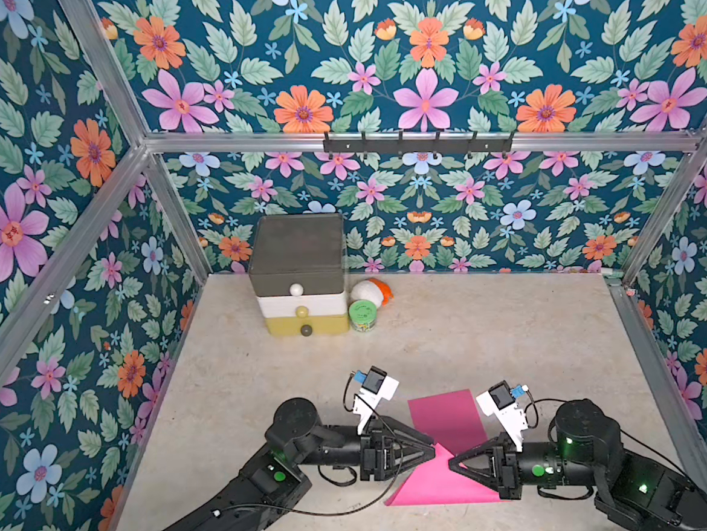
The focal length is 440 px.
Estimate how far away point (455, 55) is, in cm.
83.0
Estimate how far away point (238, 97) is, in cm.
88.4
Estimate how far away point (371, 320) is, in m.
1.088
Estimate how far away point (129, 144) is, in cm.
92.9
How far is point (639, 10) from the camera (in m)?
0.775
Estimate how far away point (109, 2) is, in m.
0.763
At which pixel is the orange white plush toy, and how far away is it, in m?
(367, 288), 1.113 m
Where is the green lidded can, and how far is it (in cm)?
(363, 314), 107.0 cm
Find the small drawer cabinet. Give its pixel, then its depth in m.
(297, 276), 0.945 m
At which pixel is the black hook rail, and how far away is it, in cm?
(401, 146), 94.8 cm
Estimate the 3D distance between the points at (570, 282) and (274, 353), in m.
0.811
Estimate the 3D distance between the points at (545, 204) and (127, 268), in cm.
97.3
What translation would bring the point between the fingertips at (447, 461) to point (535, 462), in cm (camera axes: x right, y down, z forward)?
10.9, -1.9, -5.8
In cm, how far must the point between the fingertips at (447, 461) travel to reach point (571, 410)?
19.6
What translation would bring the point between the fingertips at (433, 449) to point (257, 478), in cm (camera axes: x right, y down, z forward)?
-23.8, 2.4, -4.9
